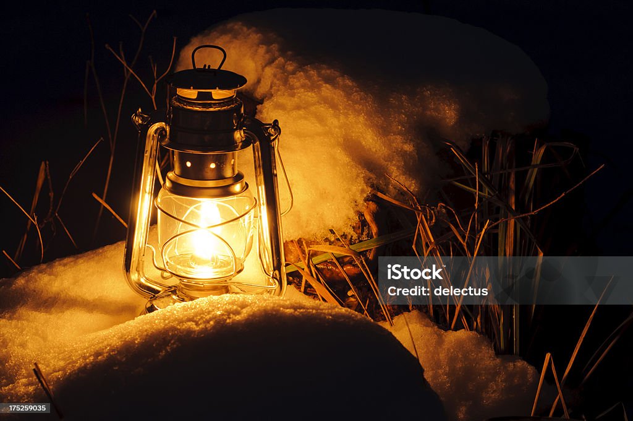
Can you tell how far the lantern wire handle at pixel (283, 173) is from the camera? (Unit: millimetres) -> 1046 millimetres
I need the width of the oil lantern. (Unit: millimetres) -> 144 millimetres
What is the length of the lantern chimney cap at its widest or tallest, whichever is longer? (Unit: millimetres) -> 71 millimetres
